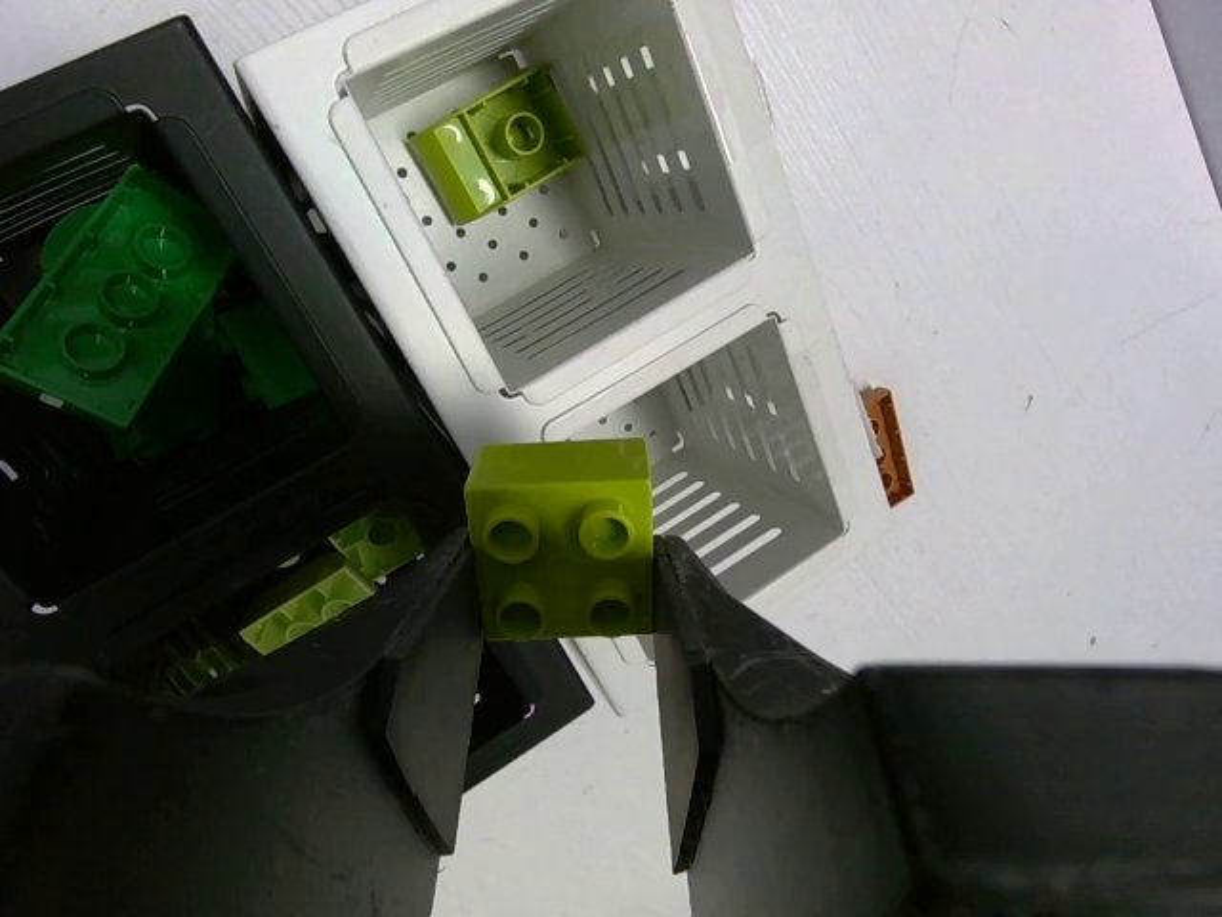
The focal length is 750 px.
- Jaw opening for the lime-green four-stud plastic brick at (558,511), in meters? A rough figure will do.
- 0.03 m
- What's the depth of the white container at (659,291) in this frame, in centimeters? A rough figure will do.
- 20 cm
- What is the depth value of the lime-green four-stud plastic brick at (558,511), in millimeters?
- 132 mm
